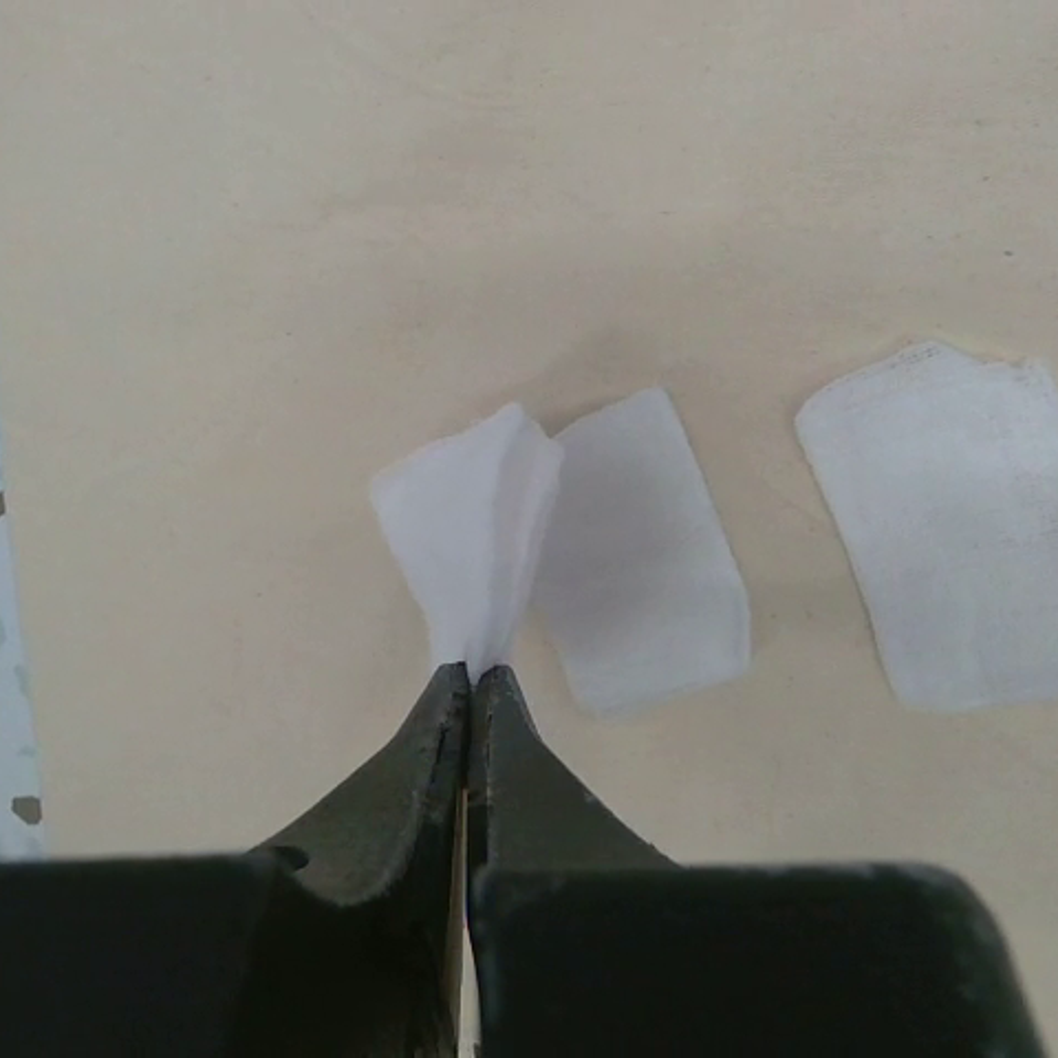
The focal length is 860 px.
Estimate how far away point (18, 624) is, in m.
0.274
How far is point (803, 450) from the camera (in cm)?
18.0
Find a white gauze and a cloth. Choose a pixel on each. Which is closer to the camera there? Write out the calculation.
White gauze: pixel (638, 589), depth ≈ 19.8 cm
Cloth: pixel (942, 452), depth ≈ 16.9 cm
Comparison: 16.9 < 19.8
Closer to the camera: cloth
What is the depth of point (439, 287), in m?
0.200
